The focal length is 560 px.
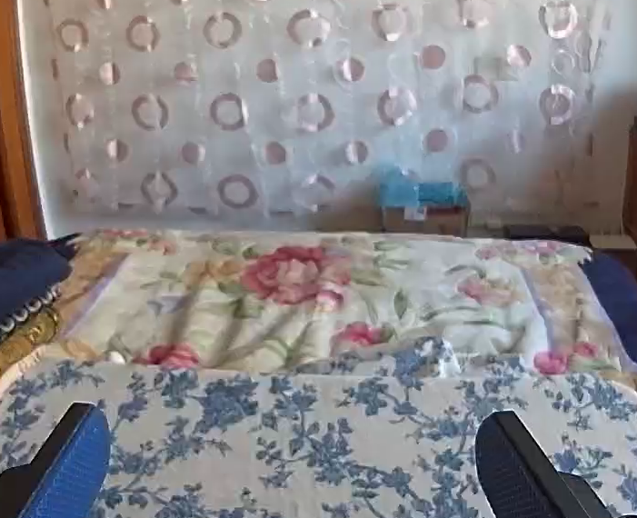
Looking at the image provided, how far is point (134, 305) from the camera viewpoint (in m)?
1.15

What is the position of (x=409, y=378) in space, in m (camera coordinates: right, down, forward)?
(0.073, 0.096, 0.440)

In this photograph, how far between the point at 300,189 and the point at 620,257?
1275mm

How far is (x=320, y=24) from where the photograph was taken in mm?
1918

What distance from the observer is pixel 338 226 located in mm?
2185

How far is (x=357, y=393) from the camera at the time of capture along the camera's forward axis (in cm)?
42.6

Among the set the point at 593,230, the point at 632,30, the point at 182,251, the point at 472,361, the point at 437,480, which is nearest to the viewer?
the point at 437,480

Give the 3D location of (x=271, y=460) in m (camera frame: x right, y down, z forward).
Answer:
(-0.031, 0.135, 0.357)

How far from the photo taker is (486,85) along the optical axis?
76.18 inches

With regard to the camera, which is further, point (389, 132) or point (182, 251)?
point (389, 132)

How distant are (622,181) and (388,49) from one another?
41.91 inches

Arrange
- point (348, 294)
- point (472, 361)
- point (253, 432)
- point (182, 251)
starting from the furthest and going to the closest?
point (182, 251) > point (348, 294) > point (472, 361) > point (253, 432)

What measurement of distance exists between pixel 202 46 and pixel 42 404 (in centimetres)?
182.8

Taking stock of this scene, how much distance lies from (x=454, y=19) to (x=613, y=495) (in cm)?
188.6

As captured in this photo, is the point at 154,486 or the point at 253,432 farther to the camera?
the point at 253,432

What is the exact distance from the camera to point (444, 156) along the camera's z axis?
2.05 meters

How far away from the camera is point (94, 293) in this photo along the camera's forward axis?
3.671 feet

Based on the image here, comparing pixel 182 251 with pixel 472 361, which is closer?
pixel 472 361

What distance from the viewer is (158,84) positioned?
6.694 feet

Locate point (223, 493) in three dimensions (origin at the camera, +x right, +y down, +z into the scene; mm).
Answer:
(-59, 147, 328)

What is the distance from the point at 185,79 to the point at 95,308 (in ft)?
4.05

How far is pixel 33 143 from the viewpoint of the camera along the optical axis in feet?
7.10

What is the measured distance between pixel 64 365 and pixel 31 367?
0.113 ft
